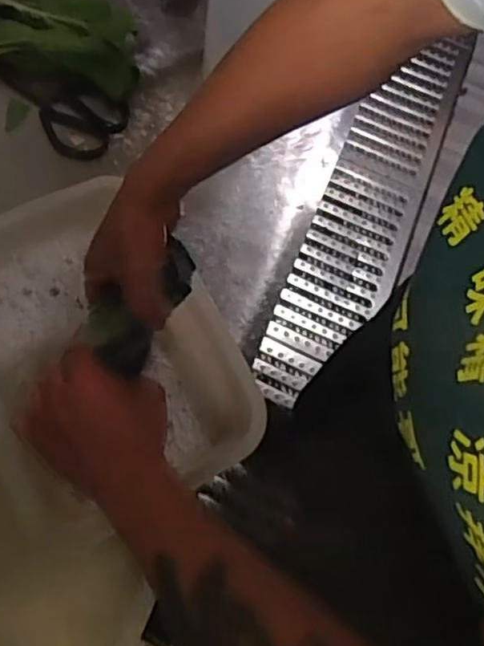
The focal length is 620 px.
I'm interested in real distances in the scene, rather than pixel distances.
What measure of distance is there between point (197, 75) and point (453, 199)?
53.0cm

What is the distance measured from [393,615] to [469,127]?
137.3 centimetres

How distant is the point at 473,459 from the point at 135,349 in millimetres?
303

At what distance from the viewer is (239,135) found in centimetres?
47.0

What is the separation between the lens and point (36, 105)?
0.755 meters

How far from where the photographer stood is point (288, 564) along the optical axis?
51.48 inches

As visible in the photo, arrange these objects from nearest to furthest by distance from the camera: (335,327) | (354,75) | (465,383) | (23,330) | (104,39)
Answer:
(465,383)
(354,75)
(23,330)
(104,39)
(335,327)

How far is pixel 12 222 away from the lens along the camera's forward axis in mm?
635

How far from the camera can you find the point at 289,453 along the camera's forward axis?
1348mm

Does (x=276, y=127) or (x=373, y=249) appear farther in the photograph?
(x=373, y=249)

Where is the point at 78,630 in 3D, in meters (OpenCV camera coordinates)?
(-0.160, 0.287, 0.619)

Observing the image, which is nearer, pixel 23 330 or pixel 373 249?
pixel 23 330

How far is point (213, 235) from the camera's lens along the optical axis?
0.755 metres

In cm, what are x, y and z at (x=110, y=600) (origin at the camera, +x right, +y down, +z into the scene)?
(-13.1, 26.3, 63.1)

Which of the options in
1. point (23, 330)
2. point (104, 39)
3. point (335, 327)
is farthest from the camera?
point (335, 327)

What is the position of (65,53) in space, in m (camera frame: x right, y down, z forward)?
(-0.228, -0.351, 0.747)

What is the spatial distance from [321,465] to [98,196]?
0.853 m

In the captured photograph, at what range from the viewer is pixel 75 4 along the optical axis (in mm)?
787

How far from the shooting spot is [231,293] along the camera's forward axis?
0.730m

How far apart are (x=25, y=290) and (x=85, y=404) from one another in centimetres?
22.6

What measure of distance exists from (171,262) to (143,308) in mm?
47

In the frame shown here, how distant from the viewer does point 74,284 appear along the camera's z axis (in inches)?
26.66

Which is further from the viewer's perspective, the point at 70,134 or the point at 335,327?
the point at 335,327
